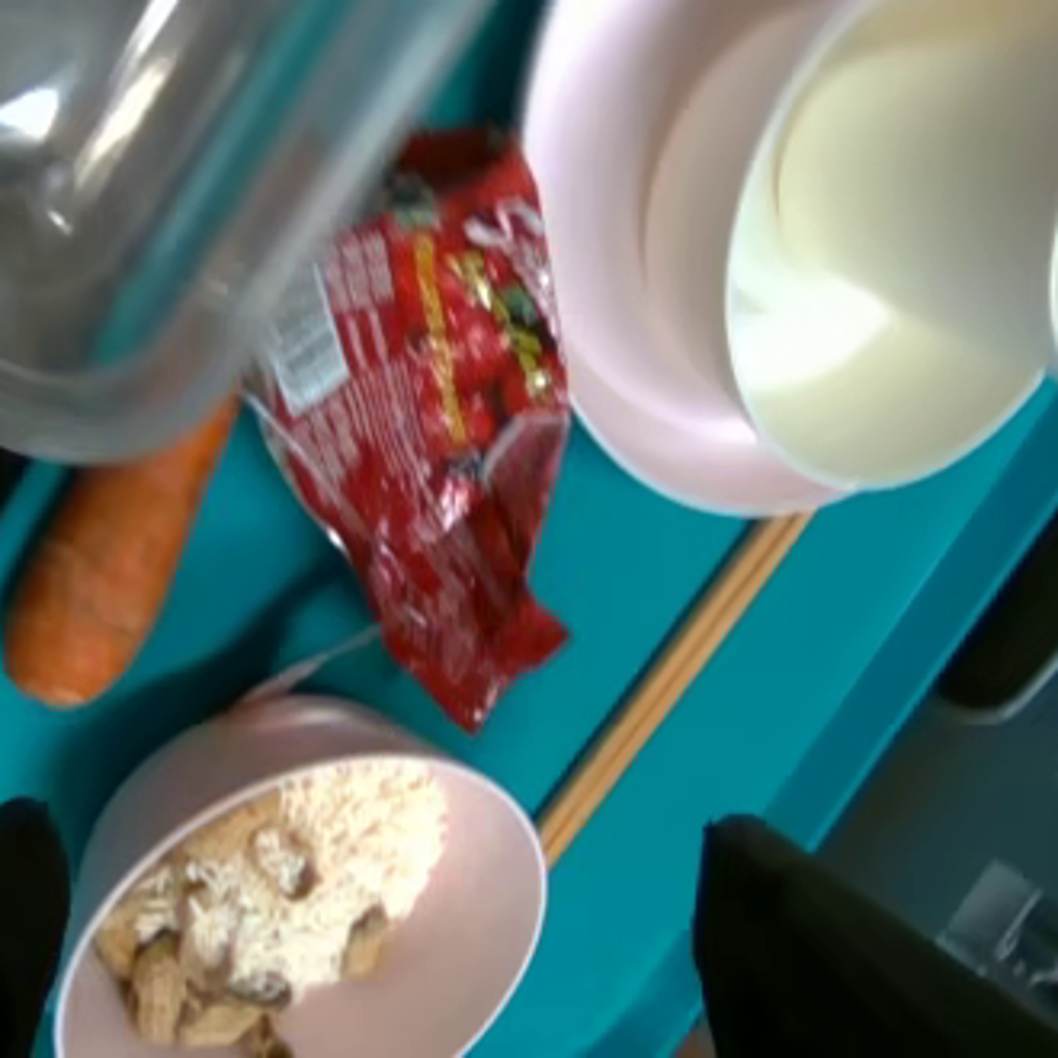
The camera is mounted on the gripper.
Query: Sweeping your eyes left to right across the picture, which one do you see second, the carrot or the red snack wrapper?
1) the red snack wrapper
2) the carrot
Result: 1
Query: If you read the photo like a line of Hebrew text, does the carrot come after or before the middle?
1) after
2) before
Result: 1
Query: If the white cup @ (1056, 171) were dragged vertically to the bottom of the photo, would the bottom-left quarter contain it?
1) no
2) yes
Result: 1
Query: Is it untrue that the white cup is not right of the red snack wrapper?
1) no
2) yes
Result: 2
